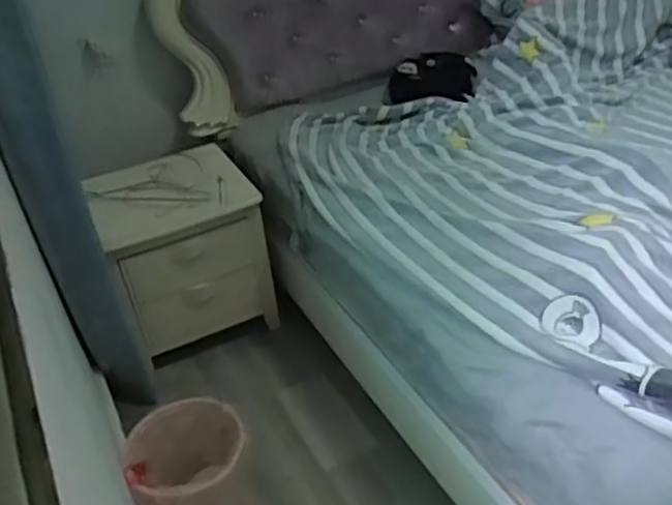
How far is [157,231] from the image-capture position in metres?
1.578

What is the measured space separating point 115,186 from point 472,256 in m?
0.969

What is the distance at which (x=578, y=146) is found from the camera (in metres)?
1.610

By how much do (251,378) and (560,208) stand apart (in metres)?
0.969

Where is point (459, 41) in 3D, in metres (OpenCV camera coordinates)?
(0.390, -0.664, 2.087)

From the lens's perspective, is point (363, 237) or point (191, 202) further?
point (191, 202)

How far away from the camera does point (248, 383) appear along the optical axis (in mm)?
1882

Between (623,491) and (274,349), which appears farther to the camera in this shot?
(274,349)

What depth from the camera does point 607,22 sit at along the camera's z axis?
2288mm

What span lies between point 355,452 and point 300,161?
2.346ft

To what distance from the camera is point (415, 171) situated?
5.262ft

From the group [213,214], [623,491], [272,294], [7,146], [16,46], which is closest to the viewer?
[623,491]

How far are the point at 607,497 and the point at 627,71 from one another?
1733 mm

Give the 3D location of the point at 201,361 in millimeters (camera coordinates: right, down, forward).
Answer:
(-374, 302, 1833)

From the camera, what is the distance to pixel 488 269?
1.287 metres

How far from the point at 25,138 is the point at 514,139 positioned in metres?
1.154

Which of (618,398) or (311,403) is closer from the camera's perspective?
(618,398)

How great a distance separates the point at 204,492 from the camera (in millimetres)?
1337

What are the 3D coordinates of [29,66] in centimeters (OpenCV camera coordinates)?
(-57.7, -34.9, 124.5)

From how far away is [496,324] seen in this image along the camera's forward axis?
117.7 cm

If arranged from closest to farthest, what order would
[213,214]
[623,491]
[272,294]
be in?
[623,491] → [213,214] → [272,294]

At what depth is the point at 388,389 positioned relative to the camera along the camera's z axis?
4.887ft

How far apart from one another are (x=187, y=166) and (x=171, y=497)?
2.773 feet
